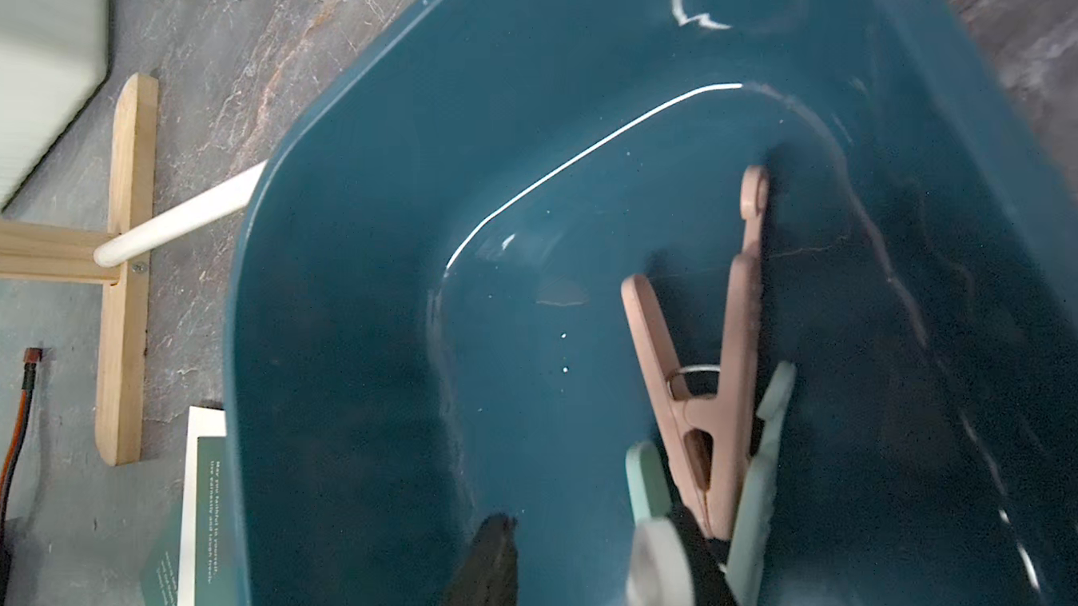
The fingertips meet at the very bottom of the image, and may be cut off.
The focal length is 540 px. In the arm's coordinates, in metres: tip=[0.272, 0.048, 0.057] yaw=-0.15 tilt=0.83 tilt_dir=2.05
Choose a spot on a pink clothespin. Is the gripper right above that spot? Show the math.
Pink clothespin: pixel (706, 424)
Going straight down, the gripper lands at: (608, 563)
Gap right in the picture ≈ 0.007 m
Gap up in the picture ≈ 0.019 m
Picture right, in the arm's axes = (cos(yaw), sin(yaw)) = (cos(-0.15), sin(-0.15)) = (0.989, -0.149)
Picture up, in the arm's axes = (-sin(yaw), cos(yaw)) = (0.149, 0.989)
Move = gap right * picture right + gap up * picture up = 0.007 * (0.989, -0.149) + 0.019 * (0.149, 0.989) = (0.010, 0.018) m
Target = tip + move = (0.272, 0.048) + (0.010, 0.018) = (0.282, 0.066) m
Distance to move = sqrt(0.010^2 + 0.018^2) = 0.021 m
Lined up (within 0.02 m)? 0.021 >= 0.02, so no
